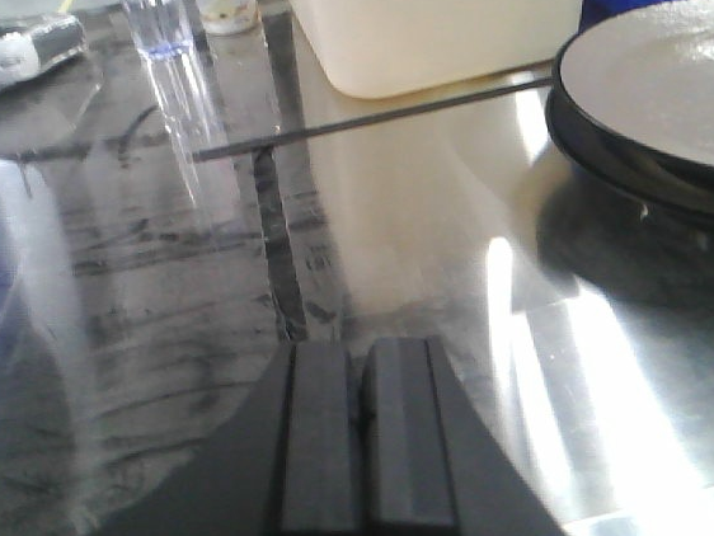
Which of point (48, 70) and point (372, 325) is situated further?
point (48, 70)

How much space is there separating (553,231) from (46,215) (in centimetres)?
35.0

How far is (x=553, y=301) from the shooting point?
0.326 meters

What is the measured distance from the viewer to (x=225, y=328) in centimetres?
34.4

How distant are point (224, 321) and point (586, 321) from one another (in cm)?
19.0

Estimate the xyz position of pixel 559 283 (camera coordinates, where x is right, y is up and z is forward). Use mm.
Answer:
(108, -8, 335)

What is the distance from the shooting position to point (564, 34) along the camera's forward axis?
20.06 inches

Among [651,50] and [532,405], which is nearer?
[532,405]

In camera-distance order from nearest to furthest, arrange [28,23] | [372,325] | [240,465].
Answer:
[240,465], [372,325], [28,23]

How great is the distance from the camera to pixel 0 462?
0.297 m

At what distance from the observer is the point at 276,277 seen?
0.370 meters

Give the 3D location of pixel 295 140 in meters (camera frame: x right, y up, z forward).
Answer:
(-0.049, 0.101, 0.490)

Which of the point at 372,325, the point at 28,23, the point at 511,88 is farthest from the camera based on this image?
the point at 28,23

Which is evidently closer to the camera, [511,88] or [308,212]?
[308,212]

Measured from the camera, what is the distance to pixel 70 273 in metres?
0.398

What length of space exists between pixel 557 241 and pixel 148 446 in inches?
9.47

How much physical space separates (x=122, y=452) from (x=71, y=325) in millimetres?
102

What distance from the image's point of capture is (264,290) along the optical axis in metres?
0.363

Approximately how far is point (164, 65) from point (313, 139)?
25.5cm

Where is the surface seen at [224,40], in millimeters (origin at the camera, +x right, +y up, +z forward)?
(-146, 251, 677)

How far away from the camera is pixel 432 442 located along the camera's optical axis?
85 millimetres

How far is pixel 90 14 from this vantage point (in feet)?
2.592

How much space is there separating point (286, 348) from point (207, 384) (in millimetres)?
226
